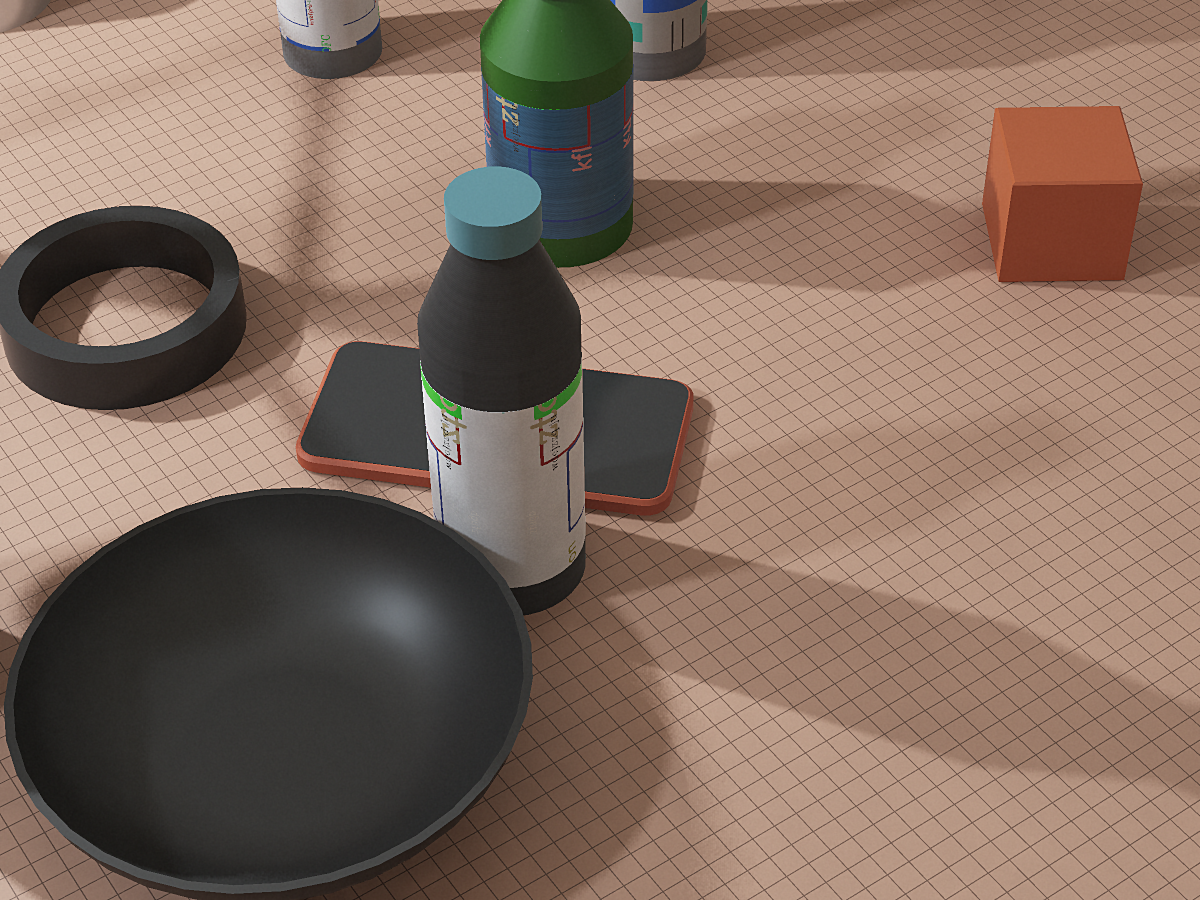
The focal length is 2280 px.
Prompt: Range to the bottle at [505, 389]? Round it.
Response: 72 cm

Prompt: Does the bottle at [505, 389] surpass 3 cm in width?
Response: Yep

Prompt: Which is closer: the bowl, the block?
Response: The bowl

